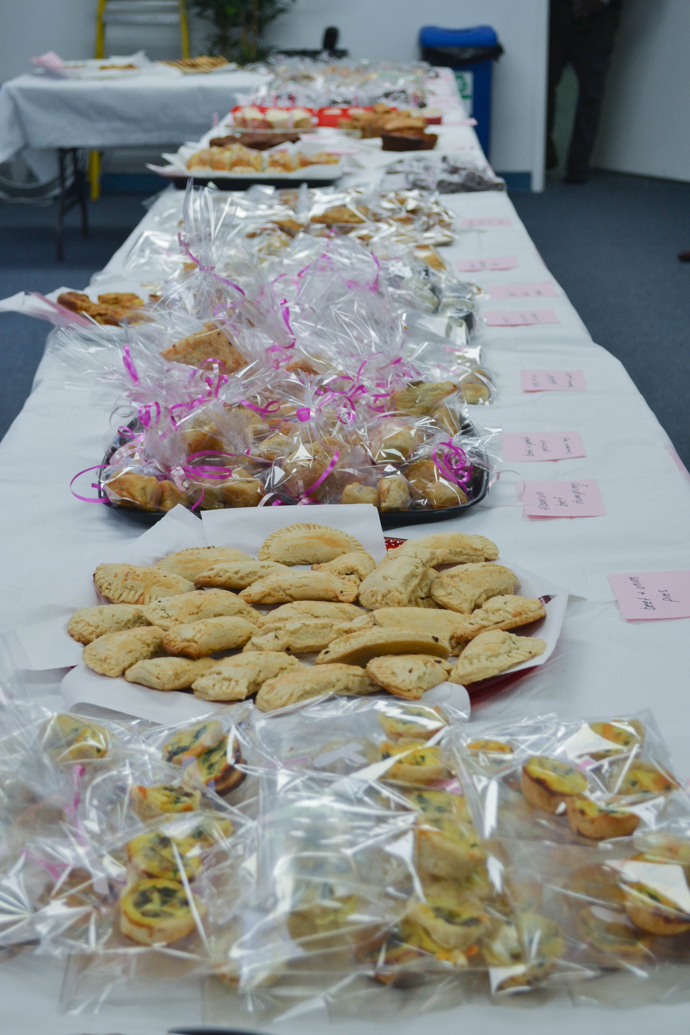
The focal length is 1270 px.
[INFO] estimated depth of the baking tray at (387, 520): 1326 mm.
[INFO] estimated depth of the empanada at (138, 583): 1150 mm.
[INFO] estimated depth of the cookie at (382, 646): 1036 mm.
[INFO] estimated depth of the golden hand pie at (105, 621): 1105 mm.
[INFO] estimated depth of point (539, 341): 1846 mm.
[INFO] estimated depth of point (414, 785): 892 mm.
